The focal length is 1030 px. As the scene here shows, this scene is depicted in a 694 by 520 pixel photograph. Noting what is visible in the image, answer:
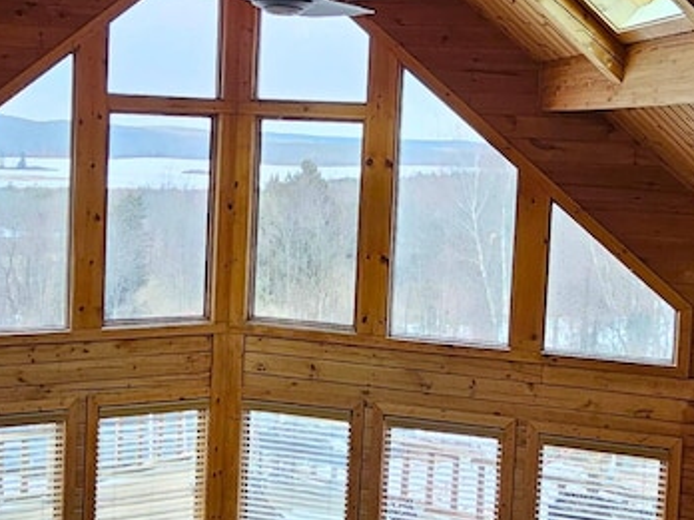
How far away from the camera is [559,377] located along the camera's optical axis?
610 cm

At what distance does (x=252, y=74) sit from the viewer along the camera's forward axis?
20.7 feet

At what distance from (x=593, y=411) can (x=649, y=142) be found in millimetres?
1557

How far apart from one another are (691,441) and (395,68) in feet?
8.87

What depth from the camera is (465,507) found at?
6.31 meters

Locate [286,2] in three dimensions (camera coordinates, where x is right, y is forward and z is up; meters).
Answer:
(-0.19, 3.23, 0.81)

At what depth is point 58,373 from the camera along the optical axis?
19.6 ft

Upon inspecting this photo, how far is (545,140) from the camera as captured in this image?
601 centimetres

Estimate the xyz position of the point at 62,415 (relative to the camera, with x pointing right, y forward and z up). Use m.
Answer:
(-1.68, 6.02, -0.92)

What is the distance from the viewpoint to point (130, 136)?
20.1ft

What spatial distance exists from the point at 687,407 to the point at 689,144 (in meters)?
1.56

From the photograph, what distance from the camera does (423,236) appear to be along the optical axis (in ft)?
20.6

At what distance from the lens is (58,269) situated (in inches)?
235

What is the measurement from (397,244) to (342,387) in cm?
94

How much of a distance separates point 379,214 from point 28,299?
2.14 m

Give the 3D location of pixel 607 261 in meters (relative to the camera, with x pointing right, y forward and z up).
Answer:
(1.48, 6.03, -0.01)

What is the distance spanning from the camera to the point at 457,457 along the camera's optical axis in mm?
6284

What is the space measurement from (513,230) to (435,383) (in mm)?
1021
